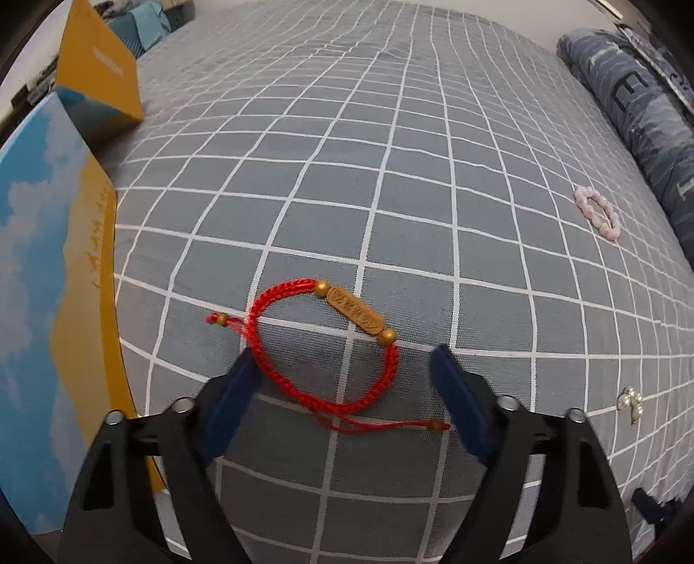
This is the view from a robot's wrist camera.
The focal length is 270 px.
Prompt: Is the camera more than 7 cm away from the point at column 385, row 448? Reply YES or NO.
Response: YES

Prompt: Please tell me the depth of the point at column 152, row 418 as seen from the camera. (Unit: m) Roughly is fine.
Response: About 0.06 m.

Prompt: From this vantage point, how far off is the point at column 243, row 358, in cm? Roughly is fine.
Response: About 10 cm from the camera.

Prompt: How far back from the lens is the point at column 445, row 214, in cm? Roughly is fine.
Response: 15 cm from the camera.

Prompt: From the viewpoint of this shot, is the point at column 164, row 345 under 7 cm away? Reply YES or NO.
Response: NO

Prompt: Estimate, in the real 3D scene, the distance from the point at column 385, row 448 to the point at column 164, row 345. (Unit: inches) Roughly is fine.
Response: 5 in or so.

